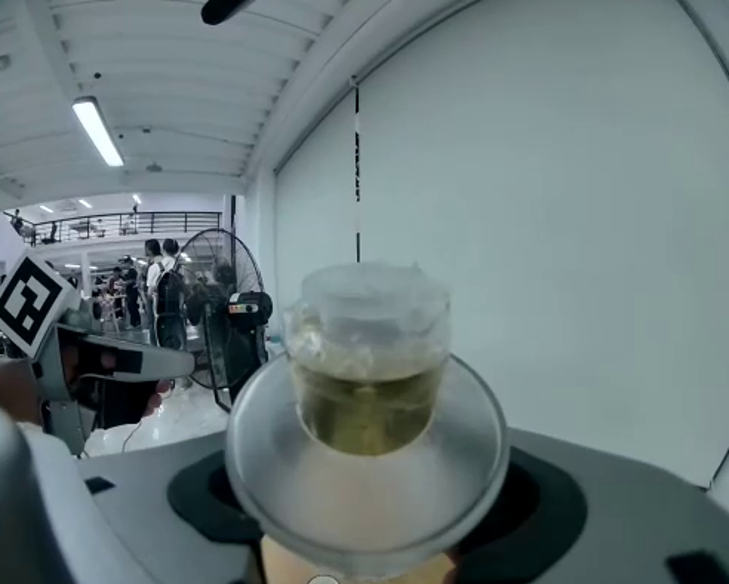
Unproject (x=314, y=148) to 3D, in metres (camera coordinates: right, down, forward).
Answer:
(-0.424, -1.244, 1.780)

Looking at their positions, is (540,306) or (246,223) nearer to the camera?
(540,306)

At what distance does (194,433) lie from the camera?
4.469 ft

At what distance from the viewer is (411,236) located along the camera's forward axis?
3.361 feet

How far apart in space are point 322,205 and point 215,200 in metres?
5.498

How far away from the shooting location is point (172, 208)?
4.821 metres

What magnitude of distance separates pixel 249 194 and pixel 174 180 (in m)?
1.187

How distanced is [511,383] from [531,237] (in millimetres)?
500

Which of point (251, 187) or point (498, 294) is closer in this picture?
point (498, 294)

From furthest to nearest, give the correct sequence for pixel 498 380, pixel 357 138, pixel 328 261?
pixel 328 261 > pixel 357 138 > pixel 498 380

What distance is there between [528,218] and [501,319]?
0.352 m

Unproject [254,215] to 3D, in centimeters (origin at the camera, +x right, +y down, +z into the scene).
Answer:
(-148.1, -105.3, 282.4)

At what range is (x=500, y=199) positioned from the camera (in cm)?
70.1

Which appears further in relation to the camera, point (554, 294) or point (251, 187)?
point (251, 187)

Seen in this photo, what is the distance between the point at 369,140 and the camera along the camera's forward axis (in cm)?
122.7

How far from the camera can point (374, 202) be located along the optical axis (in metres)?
1.222

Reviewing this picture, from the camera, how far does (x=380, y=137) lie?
1157mm

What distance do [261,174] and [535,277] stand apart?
10.143 feet

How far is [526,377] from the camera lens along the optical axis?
0.629 metres

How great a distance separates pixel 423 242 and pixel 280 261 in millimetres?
1974

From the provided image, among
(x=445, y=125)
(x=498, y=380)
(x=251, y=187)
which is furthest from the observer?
(x=251, y=187)

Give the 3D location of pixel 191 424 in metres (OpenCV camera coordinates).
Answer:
(-1.517, 1.117, 1.466)

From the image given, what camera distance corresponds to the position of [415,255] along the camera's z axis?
3.312 feet
